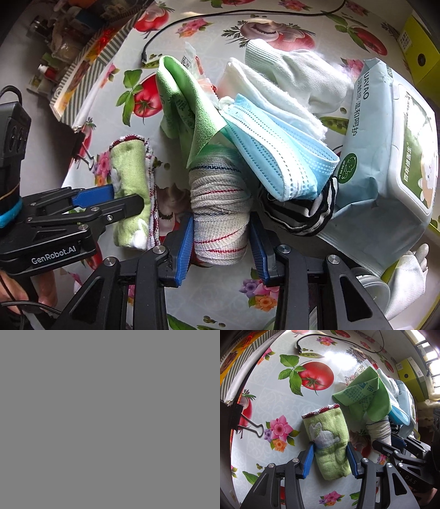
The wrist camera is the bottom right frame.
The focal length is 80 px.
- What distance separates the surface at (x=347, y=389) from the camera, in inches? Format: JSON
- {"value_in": 5.1}
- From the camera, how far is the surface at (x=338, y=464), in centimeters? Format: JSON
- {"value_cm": 10.7}
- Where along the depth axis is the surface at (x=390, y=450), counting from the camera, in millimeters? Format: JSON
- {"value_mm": 105}
